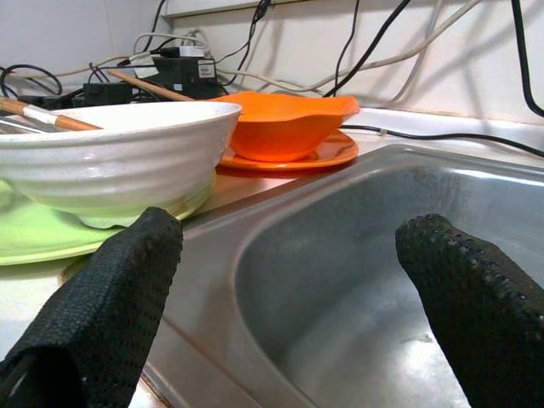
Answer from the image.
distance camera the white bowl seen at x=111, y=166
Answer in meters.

0.161 meters

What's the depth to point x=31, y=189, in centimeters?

17.1 centimeters

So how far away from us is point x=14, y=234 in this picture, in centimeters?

20.0 centimeters

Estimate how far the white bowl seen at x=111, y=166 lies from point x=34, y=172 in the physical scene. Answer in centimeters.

3.5 centimeters

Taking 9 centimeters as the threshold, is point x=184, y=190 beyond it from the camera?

yes

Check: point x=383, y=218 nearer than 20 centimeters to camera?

no

